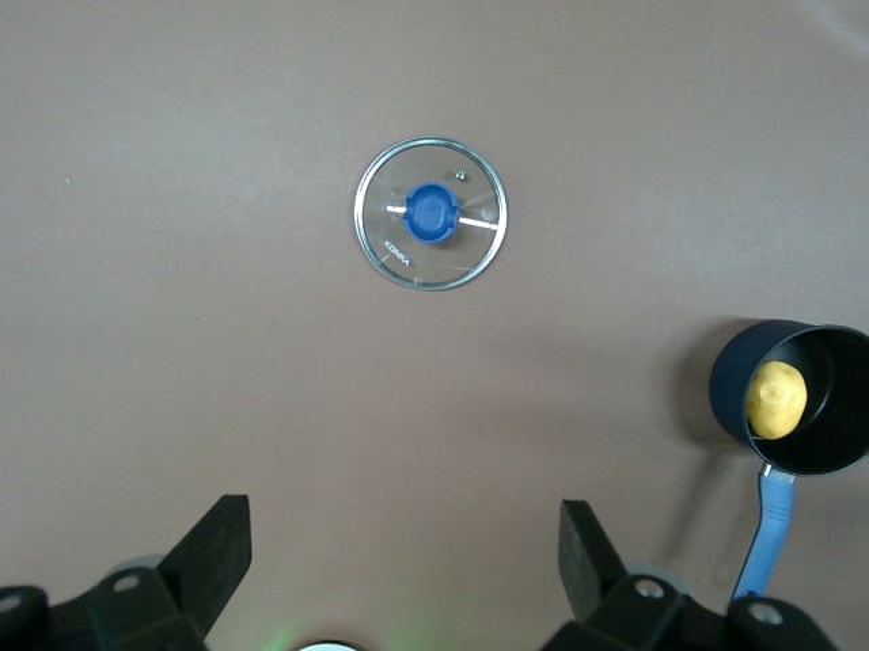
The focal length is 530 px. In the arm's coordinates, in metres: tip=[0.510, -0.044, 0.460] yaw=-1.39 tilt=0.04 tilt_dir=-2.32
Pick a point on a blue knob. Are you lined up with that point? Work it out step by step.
Blue knob: at (432, 204)
Spot straight below the gripper: (421, 337)
Offset right in the picture ≈ 0.016 m
Offset up in the picture ≈ 0.148 m
Picture right, in the arm's axes = (cos(yaw), sin(yaw)) = (cos(-1.39), sin(-1.39)) = (0.180, -0.984)
Picture up, in the arm's axes = (-sin(yaw), cos(yaw)) = (0.984, 0.180)
Move = offset right * picture right + offset up * picture up = 0.016 * (0.180, -0.984) + 0.148 * (0.984, 0.180) = (0.149, 0.011) m
Goal = tip + move = (0.510, -0.044) + (0.149, 0.011) = (0.659, -0.033) m
Length of the move = sqrt(0.149^2 + 0.011^2) = 0.149 m
Lined up (within 0.02 m)? 0.149 >= 0.02, so no
